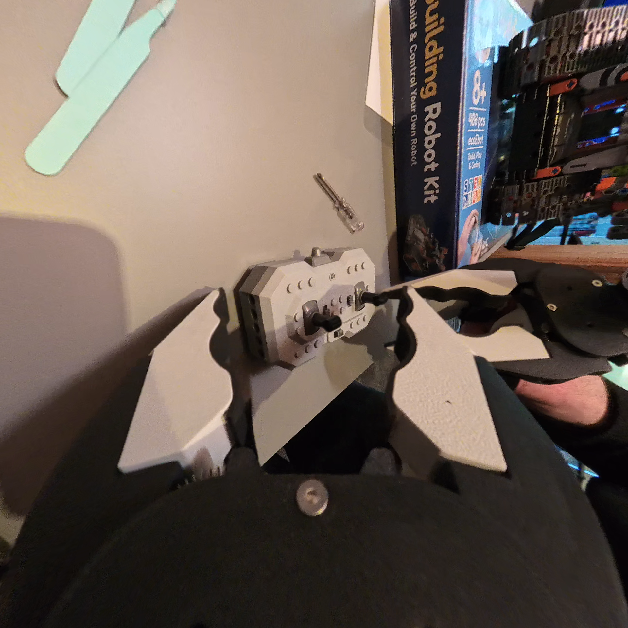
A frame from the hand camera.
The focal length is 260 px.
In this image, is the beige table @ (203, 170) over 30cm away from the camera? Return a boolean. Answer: False
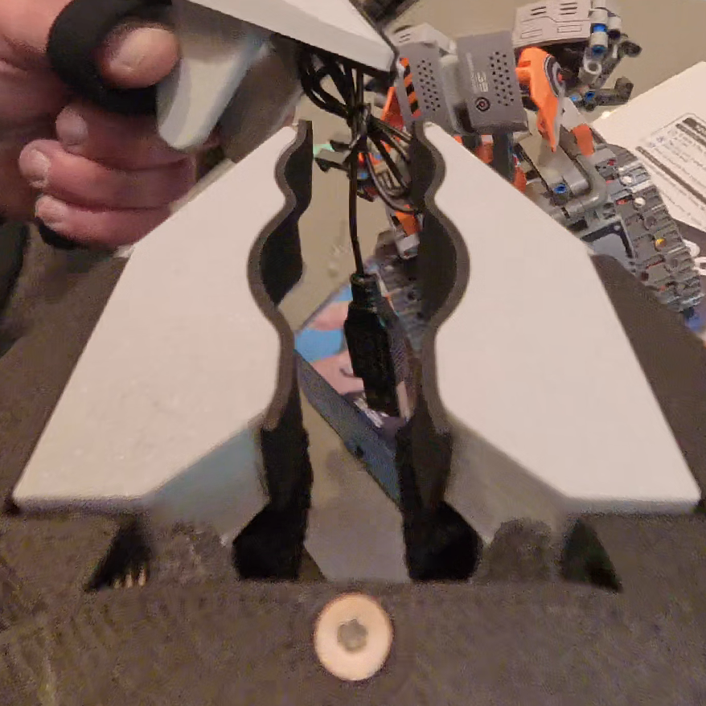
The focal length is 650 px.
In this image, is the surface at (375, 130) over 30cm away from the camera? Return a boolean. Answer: False
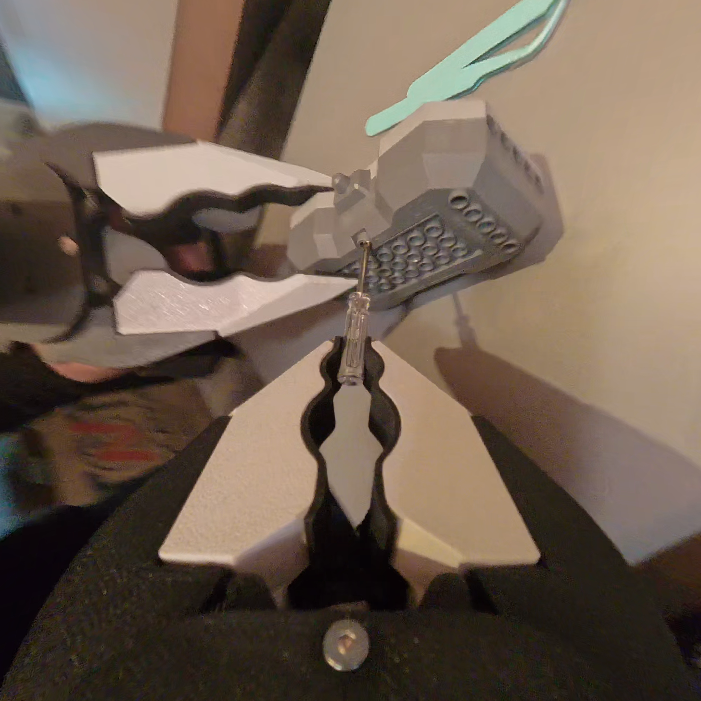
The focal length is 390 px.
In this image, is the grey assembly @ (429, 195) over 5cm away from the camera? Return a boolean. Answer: True
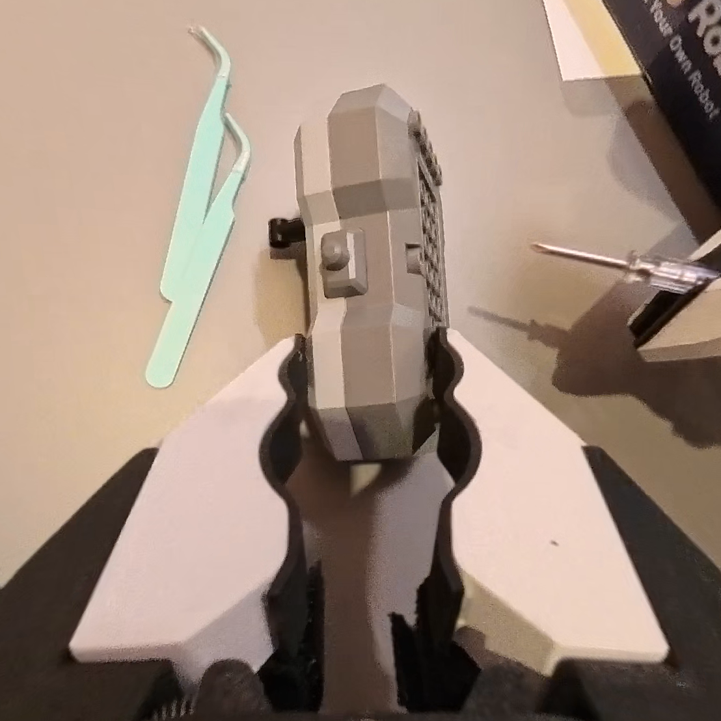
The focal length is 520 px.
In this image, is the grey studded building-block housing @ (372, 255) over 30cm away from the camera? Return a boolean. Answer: False
